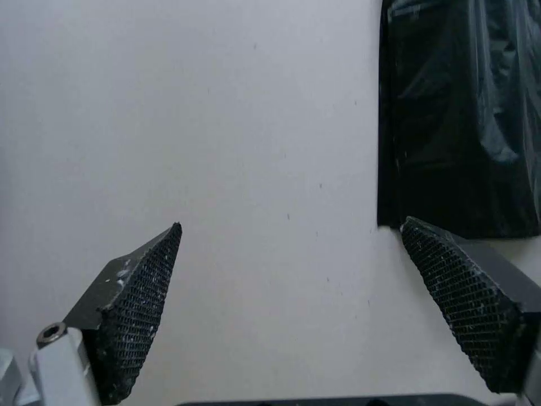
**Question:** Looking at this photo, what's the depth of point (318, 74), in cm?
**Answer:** 47.9 cm

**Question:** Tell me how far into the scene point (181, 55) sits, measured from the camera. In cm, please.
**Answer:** 49.0 cm

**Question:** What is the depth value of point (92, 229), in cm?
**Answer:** 53.3 cm

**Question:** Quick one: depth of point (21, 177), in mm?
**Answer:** 538 mm

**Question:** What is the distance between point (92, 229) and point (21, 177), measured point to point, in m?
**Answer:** 0.162 m

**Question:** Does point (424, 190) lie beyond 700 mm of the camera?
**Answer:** no

